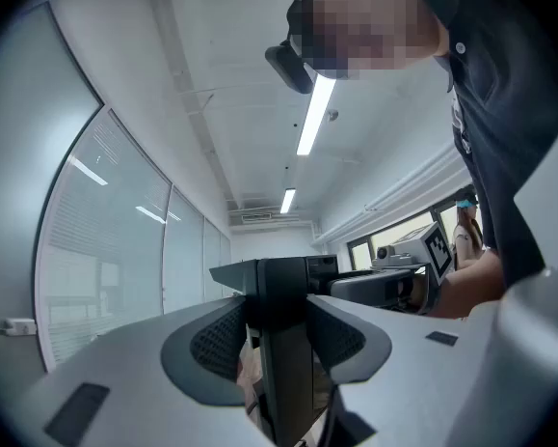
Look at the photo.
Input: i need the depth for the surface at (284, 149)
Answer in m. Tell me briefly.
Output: Around 2.74m.
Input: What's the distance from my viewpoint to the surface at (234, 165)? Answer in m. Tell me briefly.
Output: Estimated at 2.98m.
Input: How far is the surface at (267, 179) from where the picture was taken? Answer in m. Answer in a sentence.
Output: It's 3.53m away.
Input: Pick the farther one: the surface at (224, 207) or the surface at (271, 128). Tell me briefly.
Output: The surface at (224, 207).
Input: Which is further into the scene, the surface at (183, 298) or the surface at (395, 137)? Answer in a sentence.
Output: I'd go with the surface at (395, 137).
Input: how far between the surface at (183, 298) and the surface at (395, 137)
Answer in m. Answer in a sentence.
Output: It's about 3.91m.
